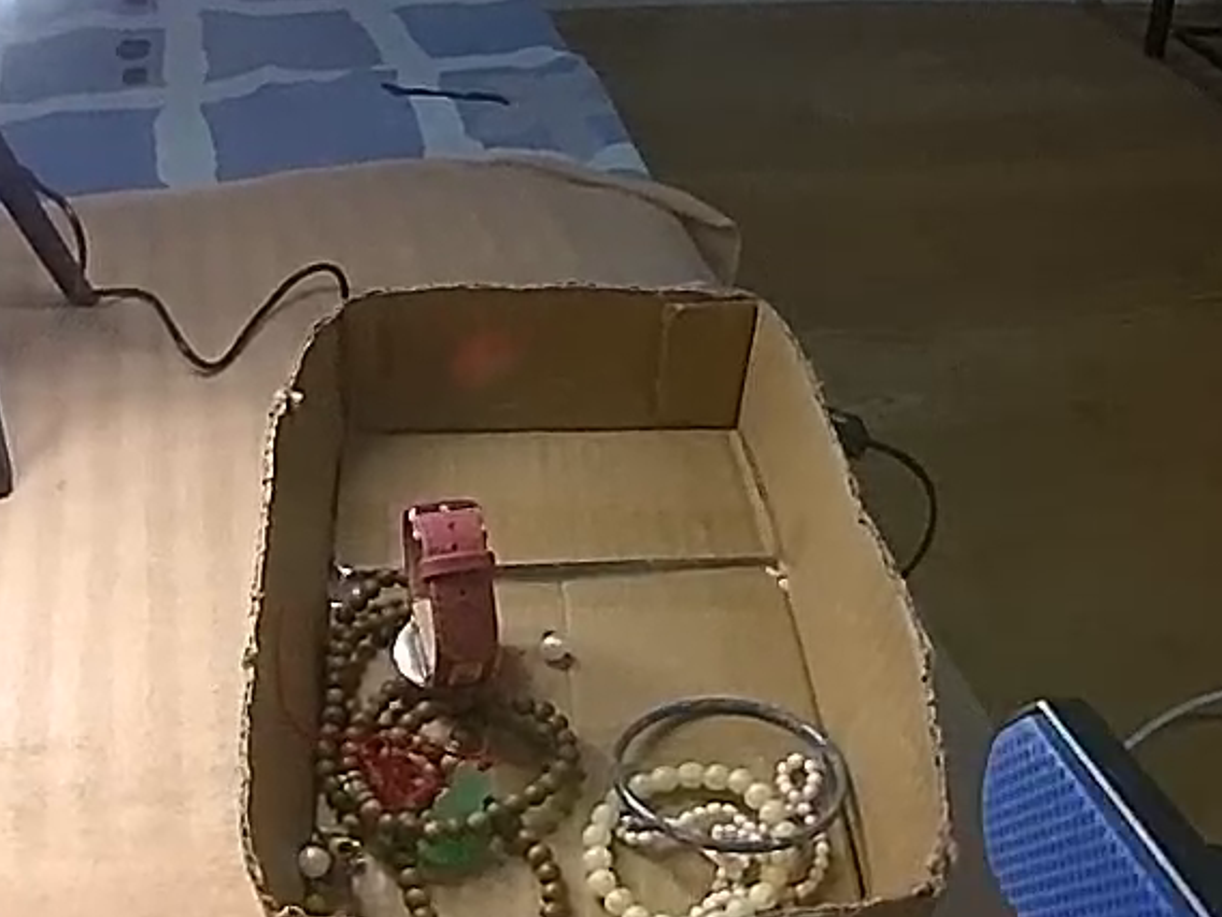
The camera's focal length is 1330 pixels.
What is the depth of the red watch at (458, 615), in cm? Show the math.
Physical size ≈ 5.4 cm
Endpoints: (436, 502), (473, 686)
Apparent size = sqrt((473 - 436)^2 + (686 - 502)^2) = 188 px
Depth = focal length * physical size / apparent size = 1330 * 5.4 / 188 = 38.2 cm
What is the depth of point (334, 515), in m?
0.469
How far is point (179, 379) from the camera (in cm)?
56.1
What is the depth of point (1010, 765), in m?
0.104
